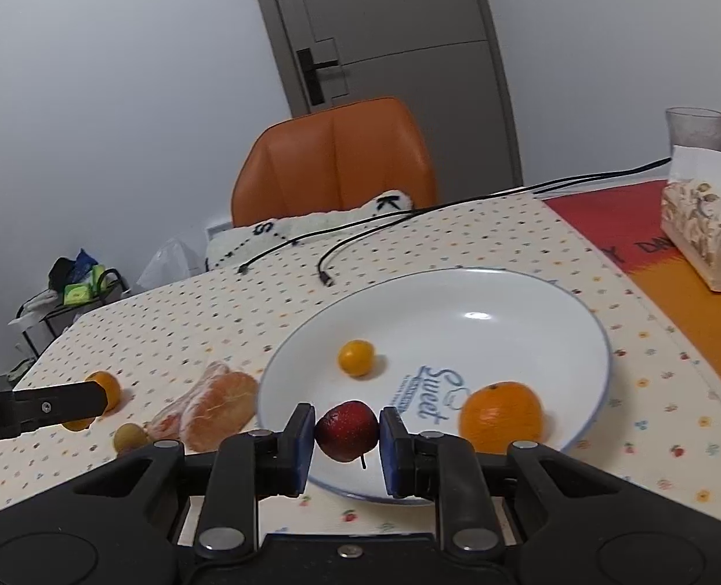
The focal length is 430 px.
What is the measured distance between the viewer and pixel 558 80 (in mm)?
1167

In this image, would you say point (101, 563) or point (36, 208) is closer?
point (101, 563)

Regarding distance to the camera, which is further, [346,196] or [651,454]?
[346,196]

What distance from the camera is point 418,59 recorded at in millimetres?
1538

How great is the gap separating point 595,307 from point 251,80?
5.363ft

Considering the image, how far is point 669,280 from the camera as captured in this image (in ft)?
1.02

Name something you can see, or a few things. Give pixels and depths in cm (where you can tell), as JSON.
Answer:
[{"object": "small kumquat", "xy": [357, 358], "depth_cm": 28.7}, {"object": "glass", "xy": [695, 129]}, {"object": "small red fruit", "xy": [347, 430], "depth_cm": 12.3}, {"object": "small yellow-green fruit", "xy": [130, 436], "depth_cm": 27.1}, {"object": "orange", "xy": [500, 419], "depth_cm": 18.9}, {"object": "plate", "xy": [541, 306], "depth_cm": 27.3}]

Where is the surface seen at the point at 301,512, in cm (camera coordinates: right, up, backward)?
(-3.1, -11.8, -21.0)

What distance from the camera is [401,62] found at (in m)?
1.54

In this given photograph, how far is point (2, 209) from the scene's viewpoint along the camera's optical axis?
5.395 ft

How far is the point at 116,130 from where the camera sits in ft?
5.15

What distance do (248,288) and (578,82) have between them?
3.733 feet

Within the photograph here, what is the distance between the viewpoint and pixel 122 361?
0.42m

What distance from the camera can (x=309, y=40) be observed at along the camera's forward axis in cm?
148.2

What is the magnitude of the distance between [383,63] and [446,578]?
1.77 m

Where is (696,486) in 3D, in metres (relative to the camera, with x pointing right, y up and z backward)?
(0.167, -0.093, -0.149)

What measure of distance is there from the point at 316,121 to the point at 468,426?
896mm

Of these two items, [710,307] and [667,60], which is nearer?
[710,307]
